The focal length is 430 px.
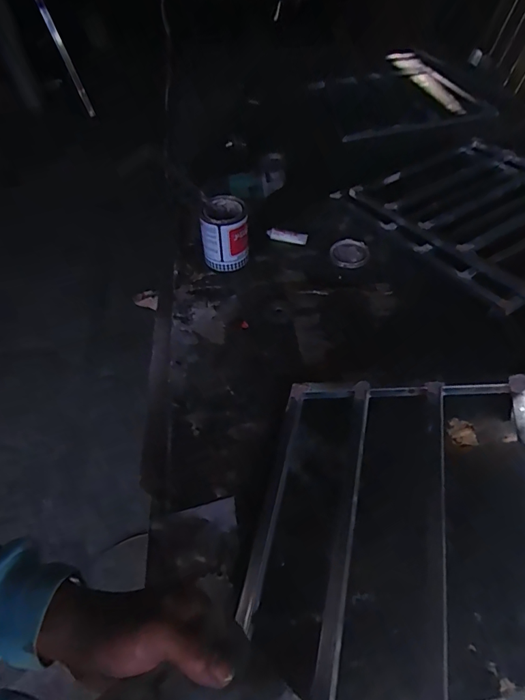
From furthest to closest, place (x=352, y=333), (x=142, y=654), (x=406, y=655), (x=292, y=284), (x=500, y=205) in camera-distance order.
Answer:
(x=500, y=205), (x=292, y=284), (x=352, y=333), (x=406, y=655), (x=142, y=654)

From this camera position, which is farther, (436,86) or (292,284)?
(436,86)

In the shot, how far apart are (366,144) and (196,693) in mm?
1401

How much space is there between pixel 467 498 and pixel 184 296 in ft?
2.160

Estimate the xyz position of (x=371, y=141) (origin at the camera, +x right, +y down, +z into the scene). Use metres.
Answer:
(0.335, -0.642, 1.337)

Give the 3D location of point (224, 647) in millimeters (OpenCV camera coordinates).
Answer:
(-28, 216, 316)

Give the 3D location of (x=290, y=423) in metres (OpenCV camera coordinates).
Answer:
(0.046, 0.122, 0.721)

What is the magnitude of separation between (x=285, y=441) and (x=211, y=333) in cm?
29.5

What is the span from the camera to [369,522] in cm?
62.4

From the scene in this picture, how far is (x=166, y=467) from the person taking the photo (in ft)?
2.256

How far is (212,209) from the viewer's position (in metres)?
0.965

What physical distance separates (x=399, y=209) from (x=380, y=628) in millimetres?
876

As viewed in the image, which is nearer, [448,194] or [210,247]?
[210,247]

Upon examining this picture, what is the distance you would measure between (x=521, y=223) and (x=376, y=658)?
0.921 m

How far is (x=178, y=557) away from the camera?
60.1 centimetres

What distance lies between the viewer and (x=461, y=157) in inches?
48.55

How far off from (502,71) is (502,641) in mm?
2174

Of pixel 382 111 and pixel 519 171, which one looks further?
pixel 382 111

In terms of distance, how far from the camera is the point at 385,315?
0.863m

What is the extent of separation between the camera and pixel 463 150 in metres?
1.253

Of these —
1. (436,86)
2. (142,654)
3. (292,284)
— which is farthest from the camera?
(436,86)

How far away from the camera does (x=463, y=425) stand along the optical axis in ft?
2.399

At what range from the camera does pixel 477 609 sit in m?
0.551
